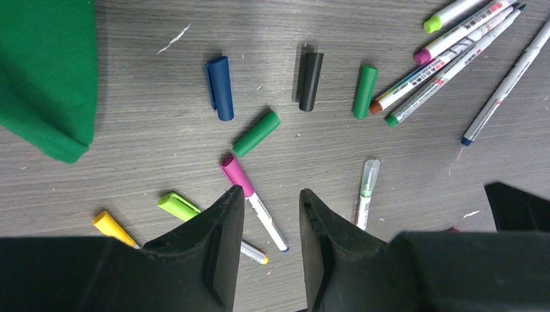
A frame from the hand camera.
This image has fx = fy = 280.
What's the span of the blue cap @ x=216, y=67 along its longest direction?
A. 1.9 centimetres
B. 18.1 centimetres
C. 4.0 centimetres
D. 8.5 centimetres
C. 4.0 centimetres
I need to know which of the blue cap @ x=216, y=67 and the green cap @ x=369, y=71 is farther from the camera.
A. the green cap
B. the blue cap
A. the green cap
